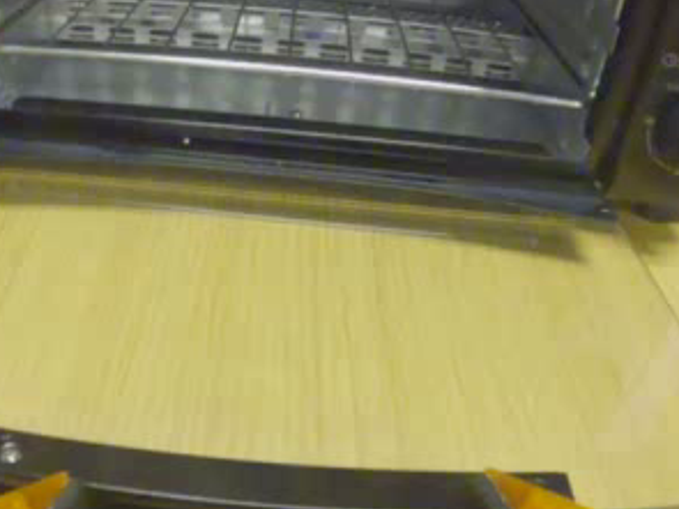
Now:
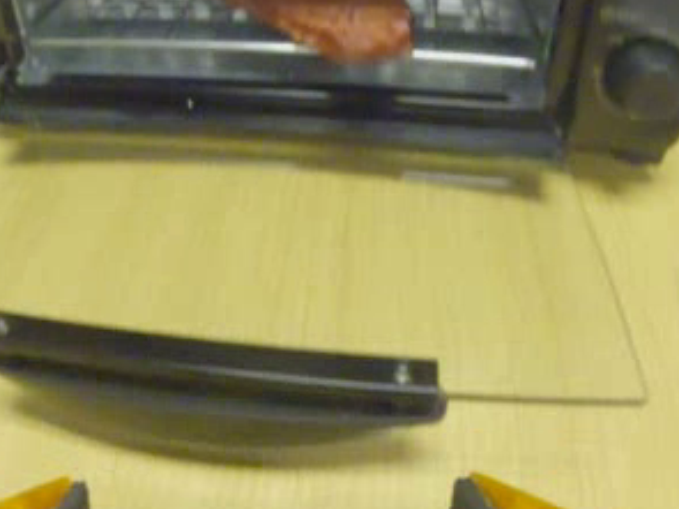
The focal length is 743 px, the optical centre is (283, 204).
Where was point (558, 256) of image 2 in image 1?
[615, 321]
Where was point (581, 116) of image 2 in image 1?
[623, 169]
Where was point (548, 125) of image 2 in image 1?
[587, 178]
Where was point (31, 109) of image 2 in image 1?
out of view
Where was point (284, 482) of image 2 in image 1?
out of view
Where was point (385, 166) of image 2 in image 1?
[403, 221]
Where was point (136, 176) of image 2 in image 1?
[117, 223]
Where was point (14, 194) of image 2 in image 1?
out of view
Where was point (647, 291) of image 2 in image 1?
out of view
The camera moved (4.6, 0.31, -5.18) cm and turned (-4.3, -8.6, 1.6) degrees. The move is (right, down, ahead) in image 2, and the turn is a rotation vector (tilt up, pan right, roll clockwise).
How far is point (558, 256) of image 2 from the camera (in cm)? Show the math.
In image 1: (615, 321)
Lens distortion: too large to triangulate
Estimated depth: about 28.4 cm
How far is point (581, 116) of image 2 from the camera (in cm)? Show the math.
In image 1: (623, 169)
Lens distortion: too large to triangulate
Estimated depth: about 30.4 cm
